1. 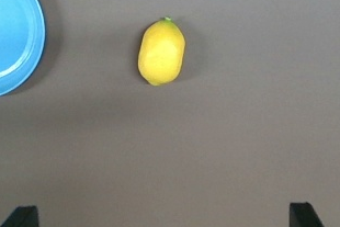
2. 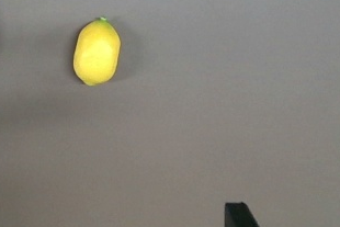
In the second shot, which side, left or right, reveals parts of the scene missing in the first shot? right
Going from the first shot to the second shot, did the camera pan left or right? right
